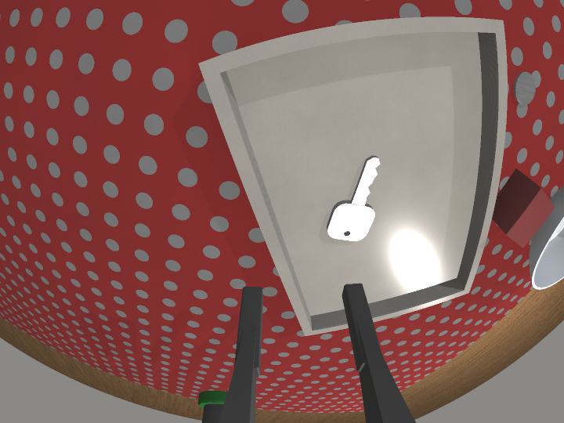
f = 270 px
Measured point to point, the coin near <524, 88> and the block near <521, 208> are 80 mm apart.
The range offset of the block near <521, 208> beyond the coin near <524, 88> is 23 mm.
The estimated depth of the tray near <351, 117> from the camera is 125 mm.
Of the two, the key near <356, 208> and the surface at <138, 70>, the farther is the key near <356, 208>.
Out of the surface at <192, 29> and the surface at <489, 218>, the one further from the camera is the surface at <489, 218>.
